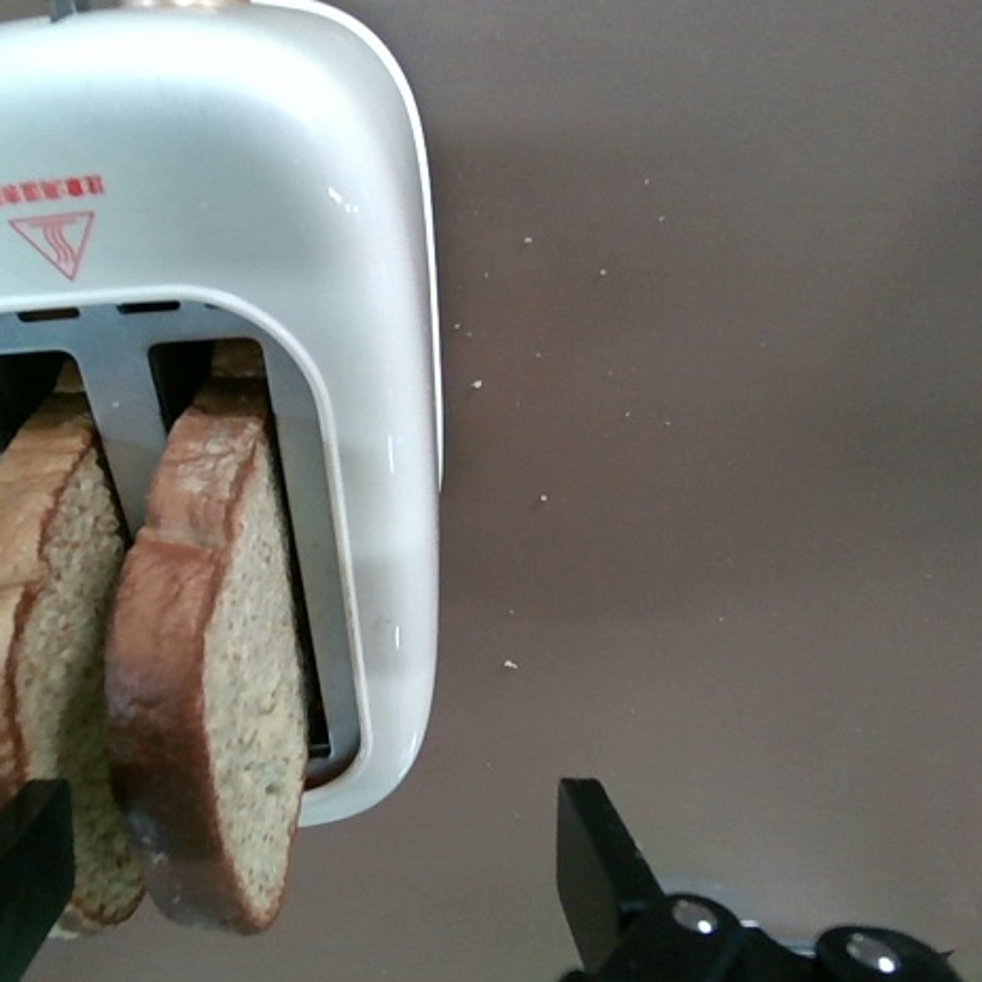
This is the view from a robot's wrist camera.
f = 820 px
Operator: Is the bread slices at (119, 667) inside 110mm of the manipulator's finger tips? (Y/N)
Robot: Y
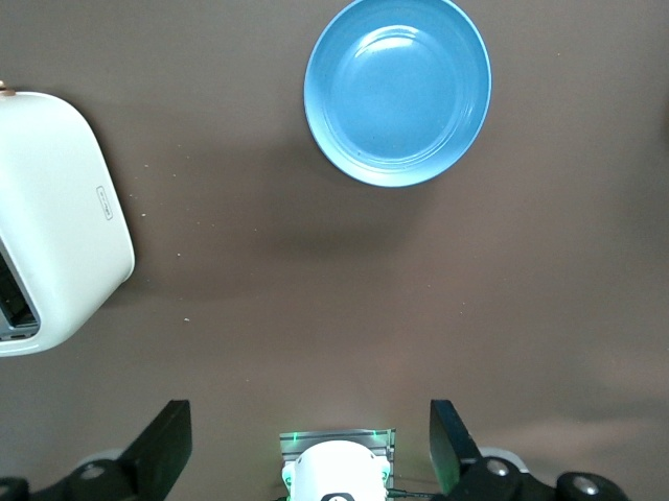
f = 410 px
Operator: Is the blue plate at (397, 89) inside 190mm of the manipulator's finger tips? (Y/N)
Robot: N
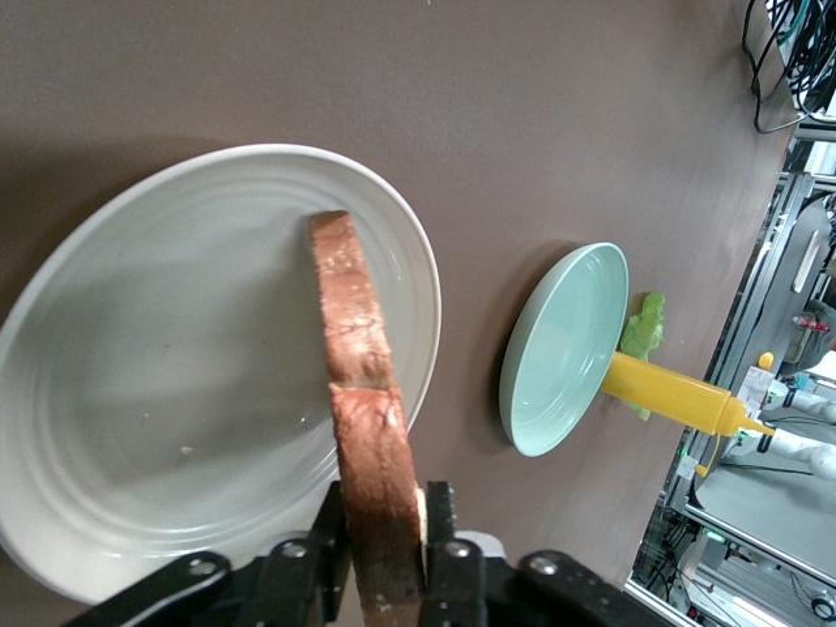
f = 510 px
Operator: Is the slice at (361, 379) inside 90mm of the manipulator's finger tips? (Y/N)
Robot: Y
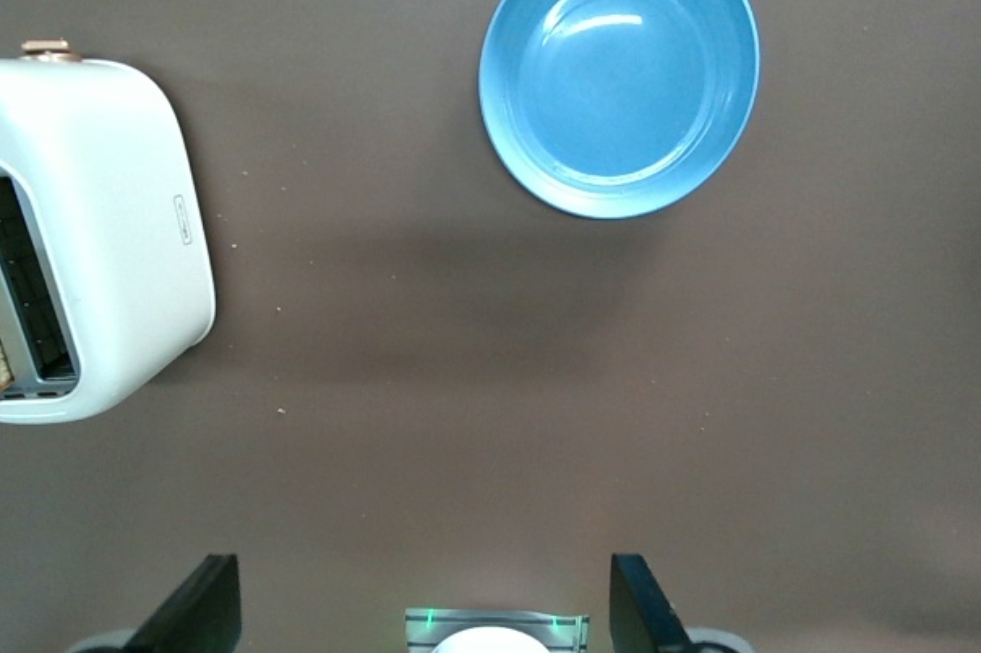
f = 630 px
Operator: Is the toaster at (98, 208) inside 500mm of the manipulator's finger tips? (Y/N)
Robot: Y
